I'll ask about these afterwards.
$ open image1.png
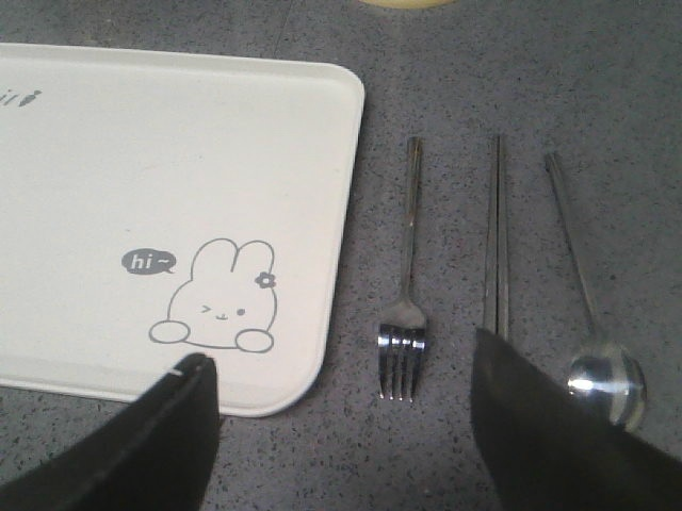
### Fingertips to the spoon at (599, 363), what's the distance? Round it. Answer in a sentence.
Measured at the fingertips, my distance to the spoon at (599, 363) is 20 cm.

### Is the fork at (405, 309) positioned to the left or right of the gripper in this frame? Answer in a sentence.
Relative to the end effector, the fork at (405, 309) falls on the right.

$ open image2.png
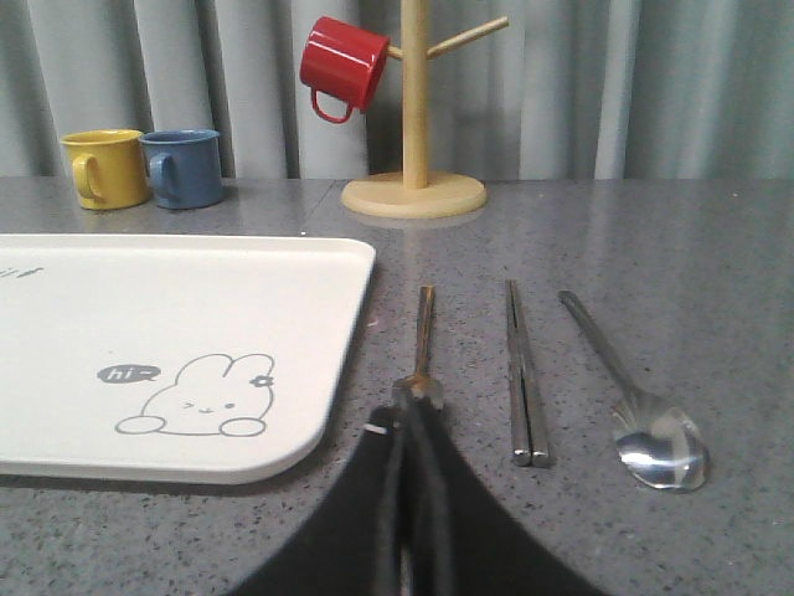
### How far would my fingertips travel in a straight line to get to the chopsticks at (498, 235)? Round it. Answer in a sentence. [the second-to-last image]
The chopsticks at (498, 235) sits 22 cm from the gripper's fingertips.

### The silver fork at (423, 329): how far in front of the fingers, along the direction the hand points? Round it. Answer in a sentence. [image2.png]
Only counting the approach direction, the silver fork at (423, 329) is forward of the fingertip plane by 23 cm.

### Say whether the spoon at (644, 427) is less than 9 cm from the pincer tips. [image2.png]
no

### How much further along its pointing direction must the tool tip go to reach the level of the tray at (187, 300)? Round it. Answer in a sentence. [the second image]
Measured along the approach axis, the fingertips are short of the tray at (187, 300) by 27 cm.

